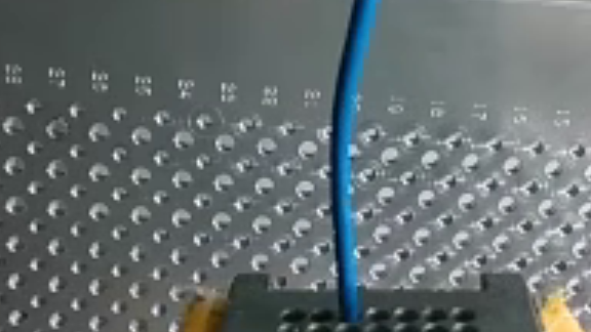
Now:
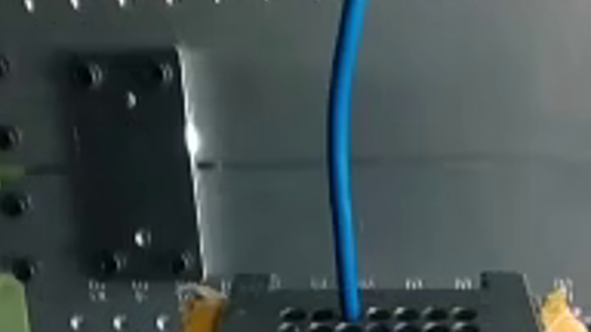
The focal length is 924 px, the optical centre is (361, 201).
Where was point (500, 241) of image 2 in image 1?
[92, 34]
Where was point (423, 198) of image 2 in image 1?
out of view
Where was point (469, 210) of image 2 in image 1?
[65, 3]
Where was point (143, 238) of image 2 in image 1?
out of view
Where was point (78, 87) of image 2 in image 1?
out of view
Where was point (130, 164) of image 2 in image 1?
out of view
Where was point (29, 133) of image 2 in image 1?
out of view
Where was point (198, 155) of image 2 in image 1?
out of view
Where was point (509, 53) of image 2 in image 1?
out of view
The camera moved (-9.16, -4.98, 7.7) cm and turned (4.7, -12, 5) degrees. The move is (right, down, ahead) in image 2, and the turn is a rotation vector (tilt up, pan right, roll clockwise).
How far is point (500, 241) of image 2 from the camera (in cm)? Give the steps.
In image 1: (92, 34)
Lens distortion: small
Without the rotation = (92, 34) rotated by (-4.7, 12, -5) degrees = (285, 131)
Shift in x = 285 - 500 = -215 px
Pixels from centre = 285 - 361 = -76 px
Depth = (focal length · move right - pixels from centre · move ahead) / shift = (924 · (-9.16) - (-76) · 7.7) / (-215) = (-8463.84 - (-585.2)) / (-215) = -7878.64 / (-215) = 36.6 cm
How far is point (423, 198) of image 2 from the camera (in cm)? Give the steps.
In image 1: out of view, so can't triangulate
Estimated depth ≈ 37.2 cm
